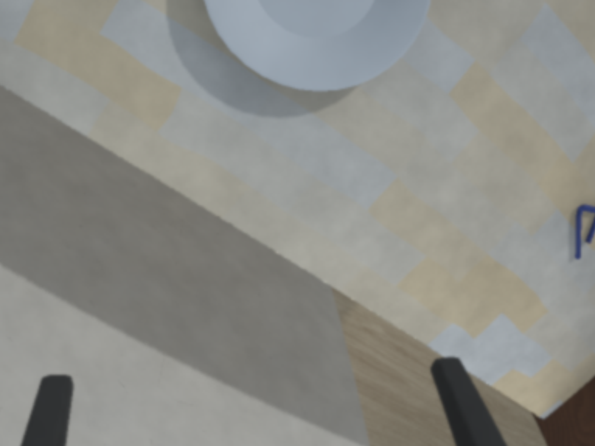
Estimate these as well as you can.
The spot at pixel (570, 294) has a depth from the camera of 52.3 centimeters.
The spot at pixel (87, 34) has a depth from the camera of 33.6 centimeters.
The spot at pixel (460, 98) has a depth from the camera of 39.9 centimeters.
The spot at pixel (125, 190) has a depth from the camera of 99.0 centimeters.
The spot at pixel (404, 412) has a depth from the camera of 178.9 centimeters.
